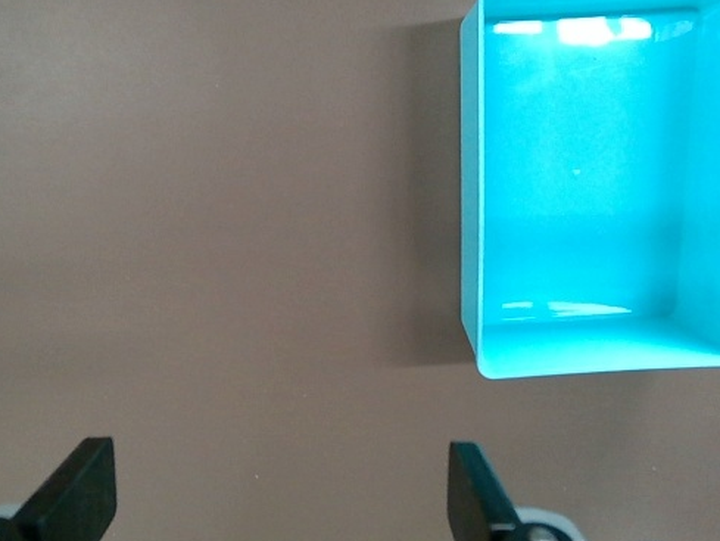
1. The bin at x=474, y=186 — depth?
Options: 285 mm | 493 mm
493 mm
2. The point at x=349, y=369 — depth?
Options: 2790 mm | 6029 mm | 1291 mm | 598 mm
598 mm
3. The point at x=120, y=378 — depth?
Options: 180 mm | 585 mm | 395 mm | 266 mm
585 mm
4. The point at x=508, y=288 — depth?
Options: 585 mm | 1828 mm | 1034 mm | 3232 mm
585 mm
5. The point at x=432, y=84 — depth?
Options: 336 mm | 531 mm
531 mm
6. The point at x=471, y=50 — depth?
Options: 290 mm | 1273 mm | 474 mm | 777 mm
474 mm
